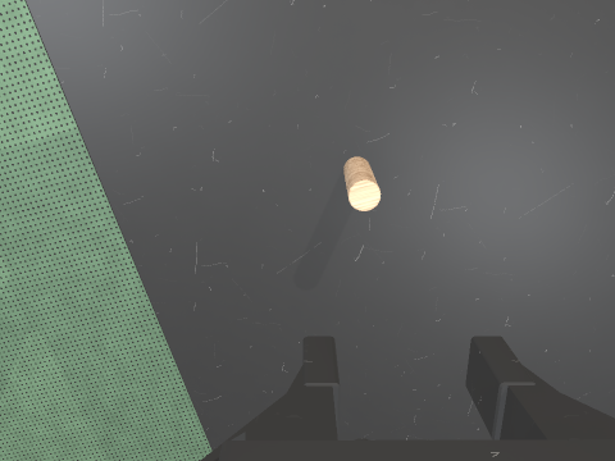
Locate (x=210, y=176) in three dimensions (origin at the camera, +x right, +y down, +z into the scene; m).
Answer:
(-0.085, -0.048, 0.426)

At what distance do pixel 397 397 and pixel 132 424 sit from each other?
4.556ft

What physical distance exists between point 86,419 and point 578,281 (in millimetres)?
1634

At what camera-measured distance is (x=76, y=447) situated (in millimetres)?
1660

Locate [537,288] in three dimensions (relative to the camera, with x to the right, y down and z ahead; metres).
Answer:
(0.214, 0.054, 0.454)

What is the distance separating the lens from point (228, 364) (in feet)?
1.62

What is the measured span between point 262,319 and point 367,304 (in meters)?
0.10

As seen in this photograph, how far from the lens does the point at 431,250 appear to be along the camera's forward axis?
44.4 centimetres

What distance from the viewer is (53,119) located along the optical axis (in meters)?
1.28

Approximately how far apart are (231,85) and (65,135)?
1072 millimetres

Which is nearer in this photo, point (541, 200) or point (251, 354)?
point (541, 200)

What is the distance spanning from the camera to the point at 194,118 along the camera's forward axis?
16.13 inches

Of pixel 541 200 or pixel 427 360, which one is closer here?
pixel 541 200

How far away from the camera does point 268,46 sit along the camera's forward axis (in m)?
0.39

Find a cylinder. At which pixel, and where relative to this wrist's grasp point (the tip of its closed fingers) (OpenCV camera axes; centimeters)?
(361, 185), offset (1.3, -6.7, 20.8)

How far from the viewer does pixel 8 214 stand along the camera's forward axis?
4.508ft

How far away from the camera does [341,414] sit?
0.51m
